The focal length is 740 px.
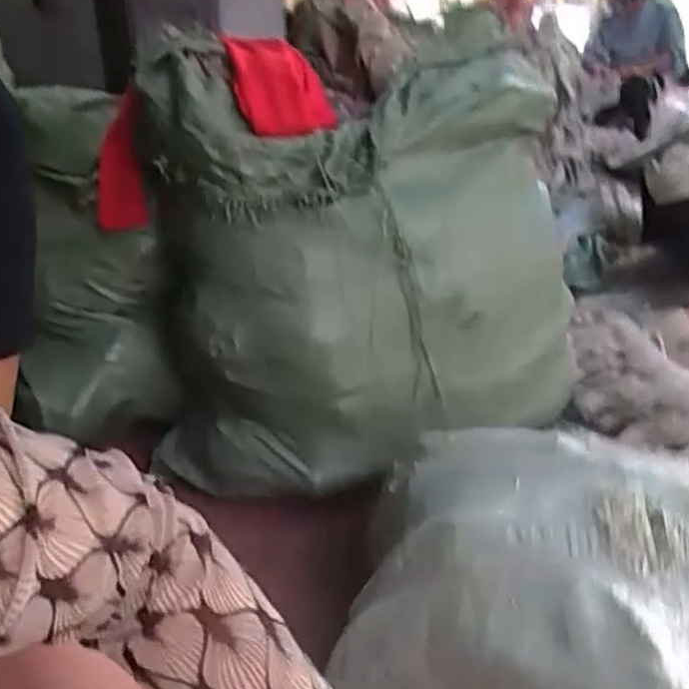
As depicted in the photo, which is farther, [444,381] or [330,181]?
[444,381]

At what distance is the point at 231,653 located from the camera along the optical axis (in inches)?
14.01

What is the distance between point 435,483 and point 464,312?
0.339 metres

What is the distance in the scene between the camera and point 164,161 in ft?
3.736

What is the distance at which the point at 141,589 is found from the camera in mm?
333

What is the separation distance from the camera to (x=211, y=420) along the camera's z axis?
124.3cm

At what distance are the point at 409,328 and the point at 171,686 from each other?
80.6 cm

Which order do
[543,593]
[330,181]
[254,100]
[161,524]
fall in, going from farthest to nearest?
[254,100] > [330,181] > [543,593] > [161,524]

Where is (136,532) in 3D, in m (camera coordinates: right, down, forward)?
(-0.091, 0.082, 0.325)

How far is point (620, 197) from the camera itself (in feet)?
7.999

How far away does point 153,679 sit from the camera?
35.7 cm

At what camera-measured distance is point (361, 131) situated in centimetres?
113.7

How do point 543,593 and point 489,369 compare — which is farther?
point 489,369

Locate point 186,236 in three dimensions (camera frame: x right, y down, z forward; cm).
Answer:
(-25.0, -17.1, 118.2)

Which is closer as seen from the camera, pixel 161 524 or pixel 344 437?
pixel 161 524

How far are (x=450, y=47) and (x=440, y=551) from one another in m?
0.801

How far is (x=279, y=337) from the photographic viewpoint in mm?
1097

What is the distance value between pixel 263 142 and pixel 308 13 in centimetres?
61.1

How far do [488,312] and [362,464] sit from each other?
1.068ft

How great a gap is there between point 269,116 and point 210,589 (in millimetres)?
980

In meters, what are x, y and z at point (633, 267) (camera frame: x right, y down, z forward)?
(0.904, -0.242, 2.305)

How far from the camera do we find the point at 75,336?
1319mm

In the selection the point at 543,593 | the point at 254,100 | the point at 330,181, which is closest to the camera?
the point at 543,593
